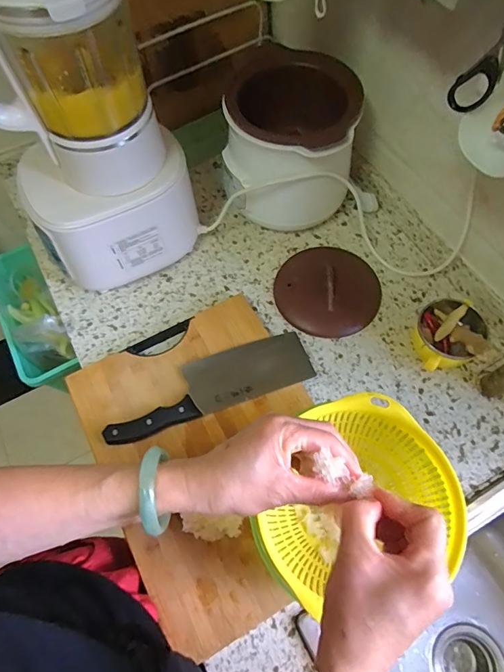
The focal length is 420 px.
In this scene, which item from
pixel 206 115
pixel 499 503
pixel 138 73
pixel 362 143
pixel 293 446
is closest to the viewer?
pixel 293 446

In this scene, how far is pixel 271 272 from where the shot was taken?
714 mm

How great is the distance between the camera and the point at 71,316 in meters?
0.681

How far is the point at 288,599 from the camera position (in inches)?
18.95

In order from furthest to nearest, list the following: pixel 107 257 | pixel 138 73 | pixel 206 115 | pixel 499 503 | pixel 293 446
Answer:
pixel 206 115
pixel 107 257
pixel 499 503
pixel 138 73
pixel 293 446

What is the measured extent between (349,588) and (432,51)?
0.615 m

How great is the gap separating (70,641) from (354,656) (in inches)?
7.39

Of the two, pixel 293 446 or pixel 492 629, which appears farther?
pixel 492 629

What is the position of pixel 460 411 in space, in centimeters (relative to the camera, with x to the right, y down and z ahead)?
(29.5, 10.8, 59.8)

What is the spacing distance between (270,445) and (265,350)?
0.317 metres

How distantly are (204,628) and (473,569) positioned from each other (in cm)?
47.6

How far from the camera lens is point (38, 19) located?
38.9 cm

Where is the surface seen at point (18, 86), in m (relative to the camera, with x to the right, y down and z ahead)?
(-0.257, -0.275, 0.469)

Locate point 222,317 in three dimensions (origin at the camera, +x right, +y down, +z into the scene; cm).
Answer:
(-4.6, -2.8, 65.4)

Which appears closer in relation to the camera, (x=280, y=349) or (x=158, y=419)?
(x=158, y=419)

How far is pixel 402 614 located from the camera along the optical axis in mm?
256

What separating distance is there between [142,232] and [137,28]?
36.7cm

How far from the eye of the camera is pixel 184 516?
1.606ft

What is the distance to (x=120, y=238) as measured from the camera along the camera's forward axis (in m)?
0.606

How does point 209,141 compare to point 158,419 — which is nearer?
point 158,419

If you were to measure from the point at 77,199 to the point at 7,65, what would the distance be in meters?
0.158

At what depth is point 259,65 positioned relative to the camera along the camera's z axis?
64.0cm

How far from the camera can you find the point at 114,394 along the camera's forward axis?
0.594 metres
